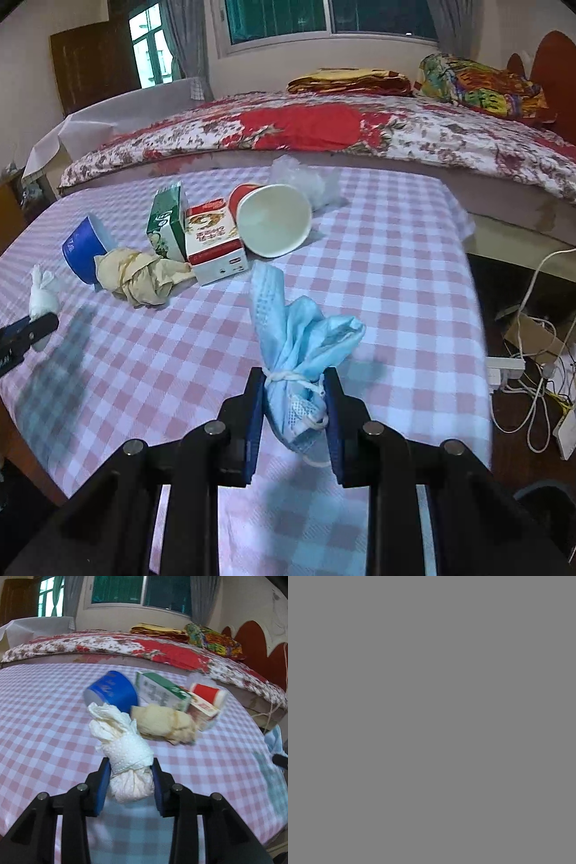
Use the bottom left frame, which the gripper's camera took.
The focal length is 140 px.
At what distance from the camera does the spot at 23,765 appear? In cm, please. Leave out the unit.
12.0
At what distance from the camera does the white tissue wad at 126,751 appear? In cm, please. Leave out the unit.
10.7
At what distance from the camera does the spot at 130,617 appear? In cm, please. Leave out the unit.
157.3
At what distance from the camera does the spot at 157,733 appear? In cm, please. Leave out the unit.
18.9
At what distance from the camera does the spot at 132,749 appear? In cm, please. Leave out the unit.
10.8
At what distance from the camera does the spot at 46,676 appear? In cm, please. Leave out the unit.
33.5
